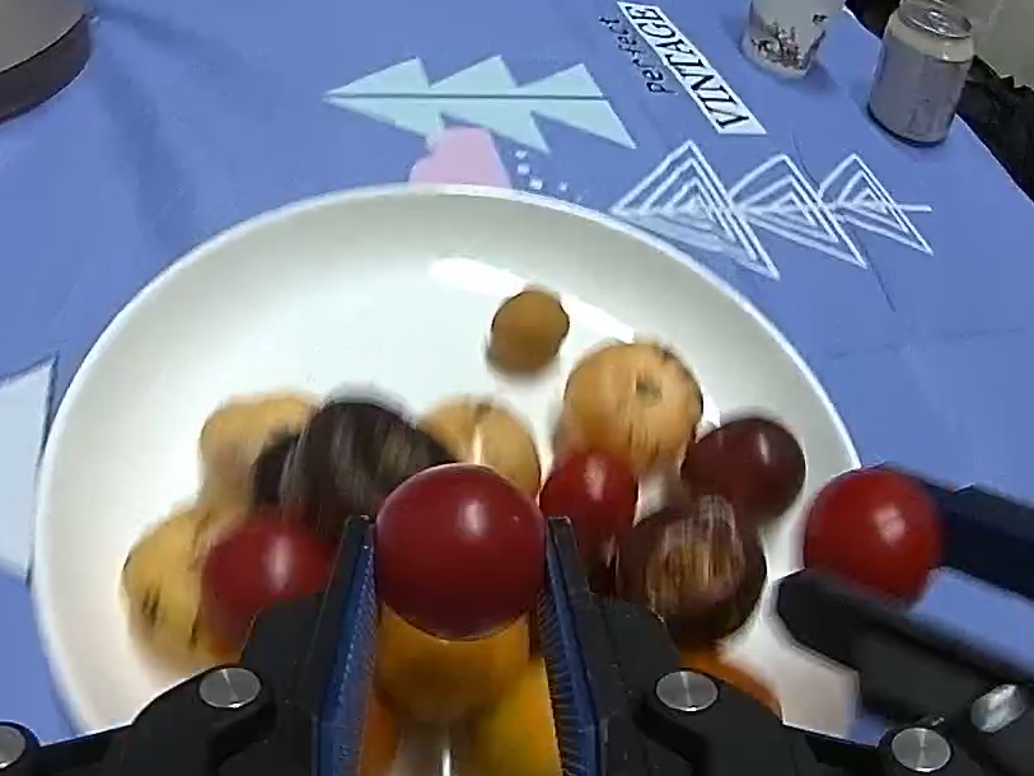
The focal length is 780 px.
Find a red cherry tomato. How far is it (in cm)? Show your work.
Pixel: (461, 550)
Opposite edges: (374, 552), (544, 552)
Size in pixels = 544 − 374 = 170 px
Real size ≈ 2.4 cm
Depth = focal length × real size / size in pixels = 780 × 2.4 / 170 = 11.0 cm
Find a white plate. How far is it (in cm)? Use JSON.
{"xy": [356, 293], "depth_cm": 28.9}
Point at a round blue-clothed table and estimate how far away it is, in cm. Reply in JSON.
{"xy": [229, 89], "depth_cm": 39.9}
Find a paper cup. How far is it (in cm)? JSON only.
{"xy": [798, 6], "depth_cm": 45.6}
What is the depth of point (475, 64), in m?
0.45
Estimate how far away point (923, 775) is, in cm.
6.0
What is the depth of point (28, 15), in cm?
35.1
